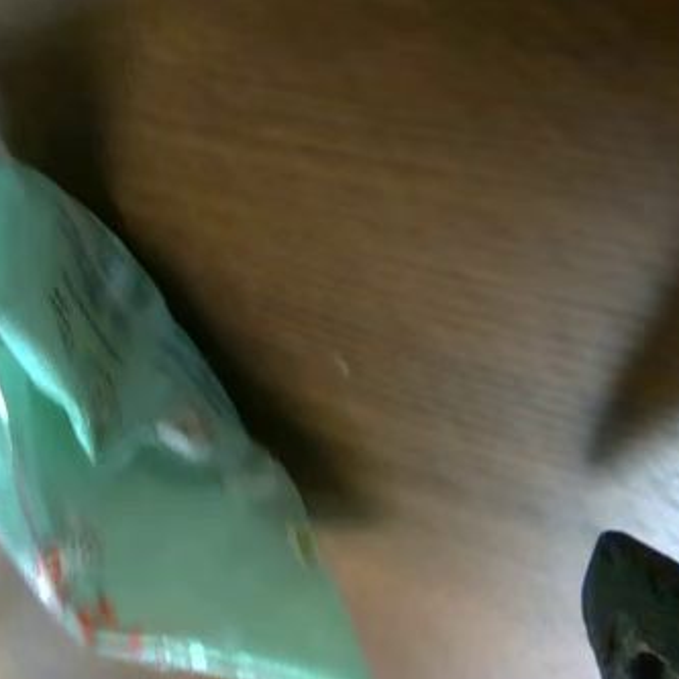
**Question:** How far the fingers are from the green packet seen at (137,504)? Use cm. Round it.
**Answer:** 2 cm

